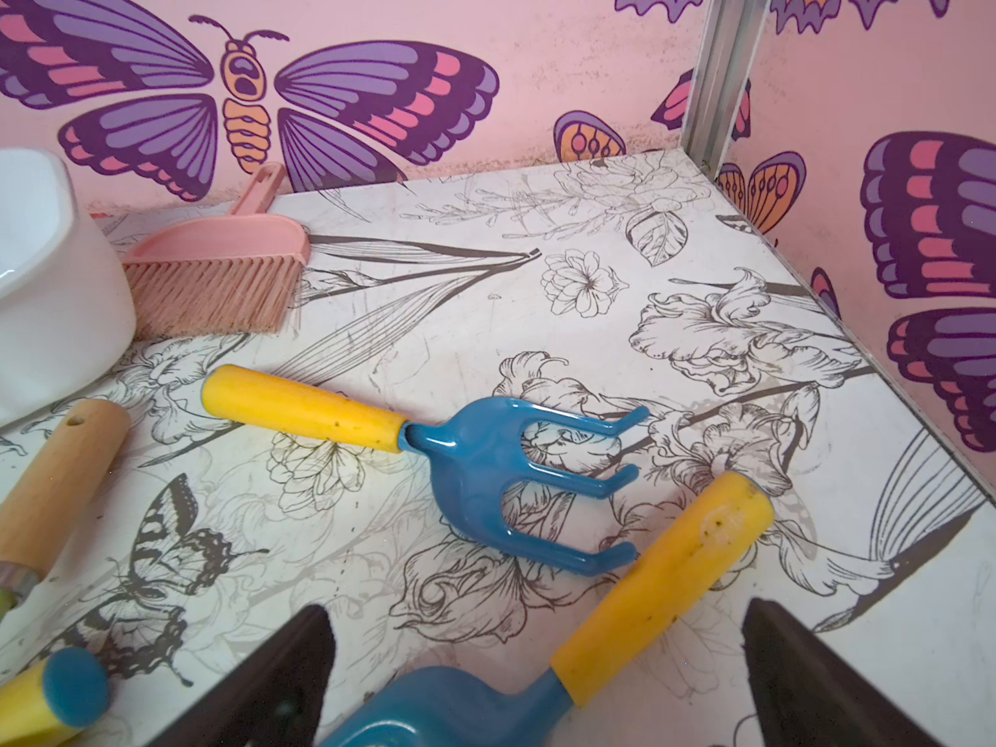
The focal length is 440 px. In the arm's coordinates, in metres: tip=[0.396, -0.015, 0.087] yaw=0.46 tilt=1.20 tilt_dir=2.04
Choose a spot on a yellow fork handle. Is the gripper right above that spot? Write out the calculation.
Yellow fork handle: pixel (249, 397)
Spot straight below the gripper: (540, 689)
Gap right in the picture ≈ -0.139 m
Gap up in the picture ≈ 0.106 m
Picture right, in the arm's axes = (cos(yaw), sin(yaw)) = (cos(0.46), sin(0.46)) = (0.896, 0.444)
Picture up, in the arm's axes = (-sin(yaw), cos(yaw)) = (-0.444, 0.896)
Move = gap right * picture right + gap up * picture up = -0.139 * (0.896, 0.444) + 0.106 * (-0.444, 0.896) = (-0.172, 0.033) m
Target = tip + move = (0.396, -0.015) + (-0.172, 0.033) = (0.224, 0.018) m
Distance to move = sqrt((-0.172)^2 + 0.033^2) = 0.175 m
Lined up (within 0.02 m)? 0.175 >= 0.02, so no
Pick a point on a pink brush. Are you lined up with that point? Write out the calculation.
Pink brush: pixel (215, 273)
Spot straight below the gripper: (540, 689)
Gap right in the picture ≈ -0.217 m
Gap up in the picture ≈ 0.213 m
Picture right, in the arm's axes = (cos(yaw), sin(yaw)) = (cos(0.46), sin(0.46)) = (0.896, 0.444)
Picture up, in the arm's axes = (-sin(yaw), cos(yaw)) = (-0.444, 0.896)
Move = gap right * picture right + gap up * picture up = -0.217 * (0.896, 0.444) + 0.213 * (-0.444, 0.896) = (-0.289, 0.094) m
Target = tip + move = (0.396, -0.015) + (-0.289, 0.094) = (0.107, 0.079) m
Distance to move = sqrt((-0.289)^2 + 0.094^2) = 0.304 m
Lined up (within 0.02 m)? 0.304 >= 0.02, so no
